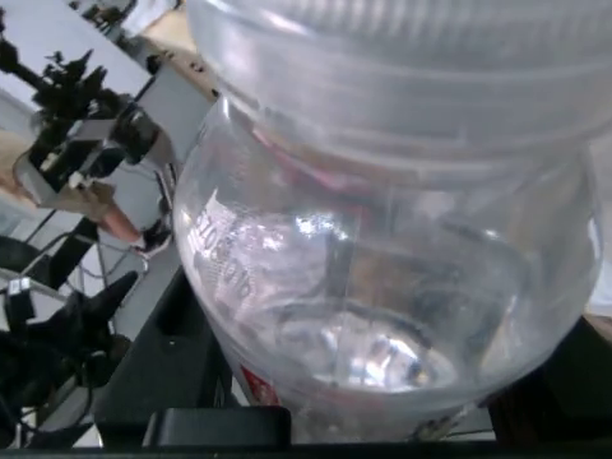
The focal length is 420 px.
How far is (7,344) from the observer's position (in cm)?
41.9

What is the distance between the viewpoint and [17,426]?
43.4 centimetres

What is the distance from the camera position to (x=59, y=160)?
1.13 m

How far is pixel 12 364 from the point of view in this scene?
0.42 meters

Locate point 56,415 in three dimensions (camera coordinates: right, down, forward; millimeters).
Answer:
(-272, 202, 446)

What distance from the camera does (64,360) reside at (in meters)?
0.45

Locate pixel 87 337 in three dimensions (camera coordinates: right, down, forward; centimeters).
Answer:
(-24.5, 12.1, 46.1)

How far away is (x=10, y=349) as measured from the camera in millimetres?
422

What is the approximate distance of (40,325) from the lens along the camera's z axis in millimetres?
441

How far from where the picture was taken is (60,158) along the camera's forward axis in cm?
113.2

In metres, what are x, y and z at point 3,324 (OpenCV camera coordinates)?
(-0.321, 0.101, 0.433)

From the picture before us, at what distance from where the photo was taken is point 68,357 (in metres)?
0.45
